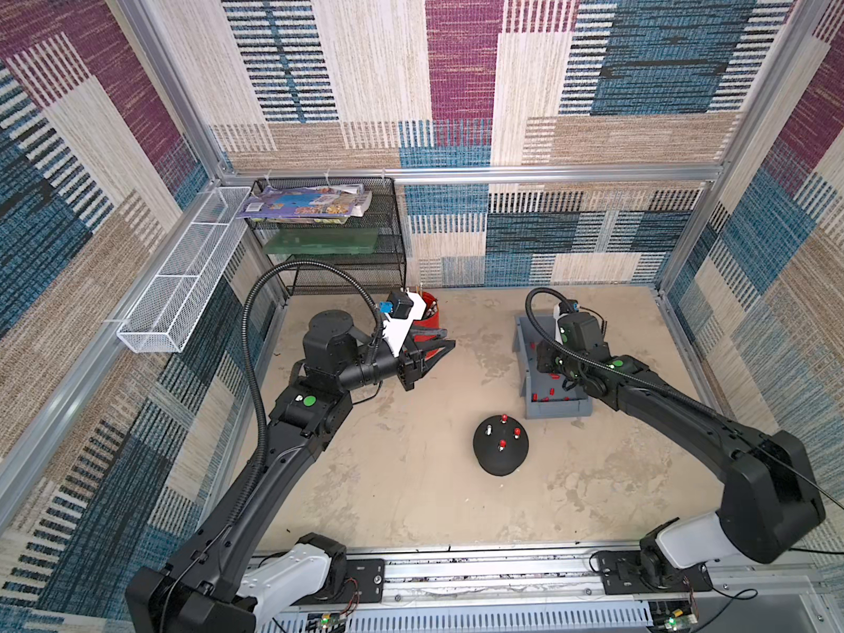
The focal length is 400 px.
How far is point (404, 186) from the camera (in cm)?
100.5
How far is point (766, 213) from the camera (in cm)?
85.2
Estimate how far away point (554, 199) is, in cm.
104.4
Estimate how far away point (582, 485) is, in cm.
86.5
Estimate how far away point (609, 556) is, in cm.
76.7
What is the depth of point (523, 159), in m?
0.950
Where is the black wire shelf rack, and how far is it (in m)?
(355, 257), 1.177 m
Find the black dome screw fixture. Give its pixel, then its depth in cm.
(501, 442), 79.1 cm
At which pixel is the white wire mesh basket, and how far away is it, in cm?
(162, 316), 71.8 cm
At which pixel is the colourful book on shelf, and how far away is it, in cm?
(327, 203), 83.6 cm
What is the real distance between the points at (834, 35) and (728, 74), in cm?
15.8
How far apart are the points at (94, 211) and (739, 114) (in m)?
1.250
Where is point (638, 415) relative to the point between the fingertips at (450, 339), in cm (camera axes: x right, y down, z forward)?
27.5, 10.8, -7.3
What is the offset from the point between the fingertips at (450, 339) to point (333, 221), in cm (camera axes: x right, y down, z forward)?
-23.8, -23.3, 14.6
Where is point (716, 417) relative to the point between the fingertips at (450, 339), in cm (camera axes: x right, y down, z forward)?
33.7, 9.4, -15.2
